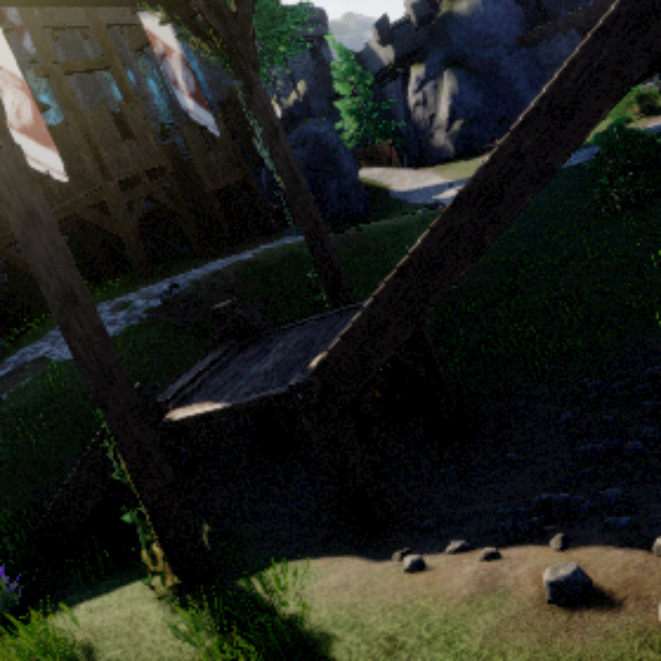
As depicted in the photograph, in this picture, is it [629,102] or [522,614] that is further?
[629,102]

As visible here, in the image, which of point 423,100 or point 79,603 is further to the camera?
point 423,100

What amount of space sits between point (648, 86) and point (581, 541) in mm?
42739

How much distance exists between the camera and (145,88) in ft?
114

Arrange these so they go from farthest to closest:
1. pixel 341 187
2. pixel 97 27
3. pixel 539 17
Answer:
pixel 539 17
pixel 341 187
pixel 97 27

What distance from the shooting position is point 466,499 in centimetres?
889

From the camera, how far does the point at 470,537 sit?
7230 mm

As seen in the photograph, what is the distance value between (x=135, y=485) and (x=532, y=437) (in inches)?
212

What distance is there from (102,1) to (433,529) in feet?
23.8

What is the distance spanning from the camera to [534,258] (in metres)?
18.7

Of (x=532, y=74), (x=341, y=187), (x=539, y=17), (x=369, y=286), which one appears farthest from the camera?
(x=539, y=17)

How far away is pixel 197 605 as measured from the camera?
6772 millimetres

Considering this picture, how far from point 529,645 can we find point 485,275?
48.7 feet

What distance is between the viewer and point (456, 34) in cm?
5360

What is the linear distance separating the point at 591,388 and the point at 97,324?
7179 millimetres

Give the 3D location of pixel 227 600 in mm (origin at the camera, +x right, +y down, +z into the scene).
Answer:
(-963, 2361, 7038)

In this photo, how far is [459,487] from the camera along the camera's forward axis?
9.44 meters

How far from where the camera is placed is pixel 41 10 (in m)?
30.3

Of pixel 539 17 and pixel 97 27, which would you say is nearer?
pixel 97 27

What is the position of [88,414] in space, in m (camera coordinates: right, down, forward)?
(-4.46, 1.45, 13.65)

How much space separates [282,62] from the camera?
140ft

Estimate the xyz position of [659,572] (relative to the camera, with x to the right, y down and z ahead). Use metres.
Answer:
(2.13, 1.54, 5.47)

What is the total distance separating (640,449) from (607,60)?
14.4 ft
